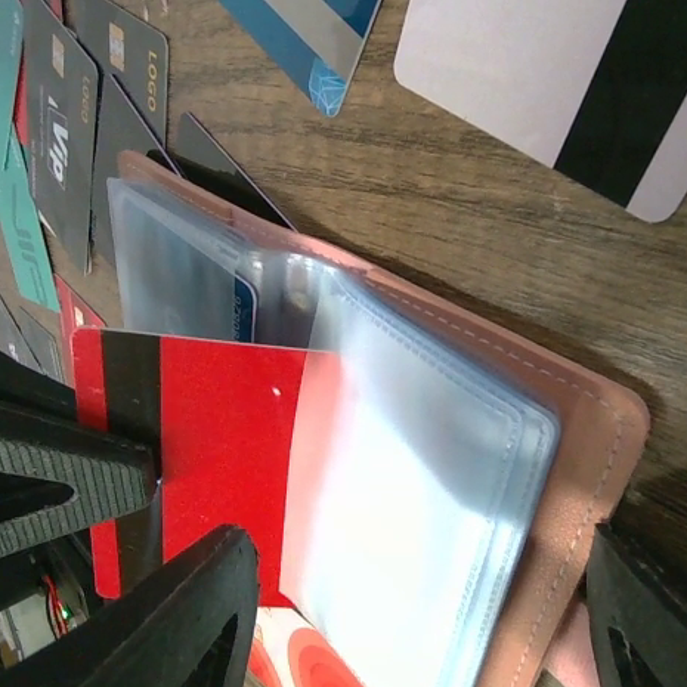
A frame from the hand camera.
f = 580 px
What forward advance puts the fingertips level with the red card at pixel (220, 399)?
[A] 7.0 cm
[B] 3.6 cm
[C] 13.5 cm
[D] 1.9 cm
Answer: B
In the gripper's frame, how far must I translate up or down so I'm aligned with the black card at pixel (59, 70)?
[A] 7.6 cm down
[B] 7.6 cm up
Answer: B
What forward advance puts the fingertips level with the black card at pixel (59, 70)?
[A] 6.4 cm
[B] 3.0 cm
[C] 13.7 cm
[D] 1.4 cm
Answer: C
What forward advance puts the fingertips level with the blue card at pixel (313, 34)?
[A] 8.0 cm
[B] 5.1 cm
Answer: B
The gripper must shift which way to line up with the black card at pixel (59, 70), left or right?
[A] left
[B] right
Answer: A
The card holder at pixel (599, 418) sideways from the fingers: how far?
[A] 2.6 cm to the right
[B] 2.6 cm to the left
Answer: A
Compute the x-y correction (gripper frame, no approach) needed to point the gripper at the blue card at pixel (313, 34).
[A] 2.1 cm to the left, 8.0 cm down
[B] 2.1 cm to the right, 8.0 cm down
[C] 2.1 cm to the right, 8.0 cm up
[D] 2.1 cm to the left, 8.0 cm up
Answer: D
